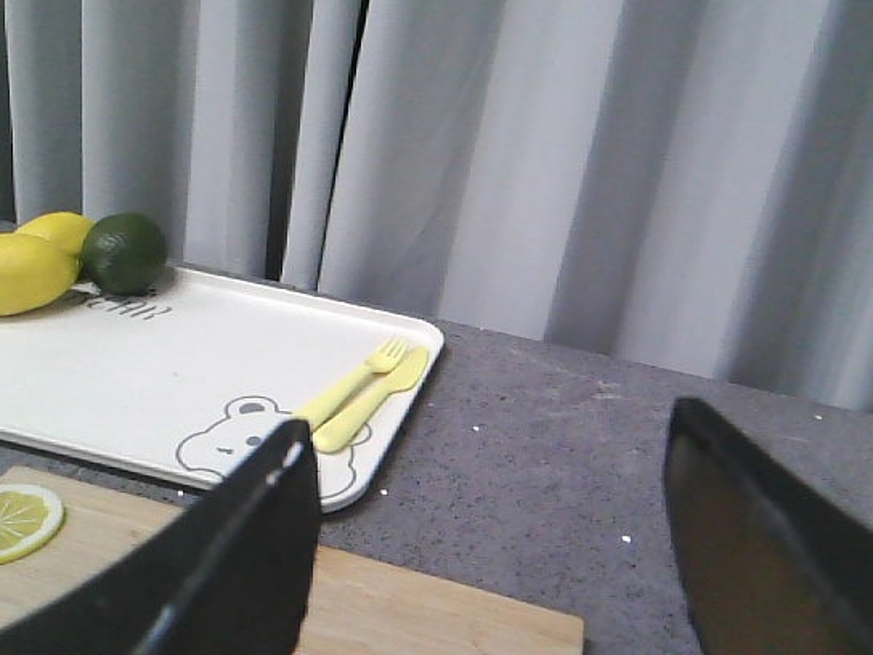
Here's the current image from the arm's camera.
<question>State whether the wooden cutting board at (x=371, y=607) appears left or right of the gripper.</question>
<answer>Left.</answer>
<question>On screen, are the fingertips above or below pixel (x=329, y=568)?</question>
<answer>In the photo, the fingertips are above pixel (x=329, y=568).</answer>
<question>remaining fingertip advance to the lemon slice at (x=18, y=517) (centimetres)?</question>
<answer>23.1 cm in the pointing direction.</answer>
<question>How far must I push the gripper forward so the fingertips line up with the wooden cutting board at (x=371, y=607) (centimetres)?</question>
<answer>20.5 cm ahead.</answer>
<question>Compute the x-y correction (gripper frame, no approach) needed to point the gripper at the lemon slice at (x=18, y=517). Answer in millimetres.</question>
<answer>The in-plane displacement from the gripper axis to the lemon slice at (x=18, y=517) amounts to 240 mm to the left and 197 mm down.</answer>
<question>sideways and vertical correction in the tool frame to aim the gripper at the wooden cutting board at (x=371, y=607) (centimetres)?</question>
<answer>Go 5.9 cm to the left and 22.8 cm down.</answer>
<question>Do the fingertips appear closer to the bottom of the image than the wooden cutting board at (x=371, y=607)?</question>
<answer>No.</answer>
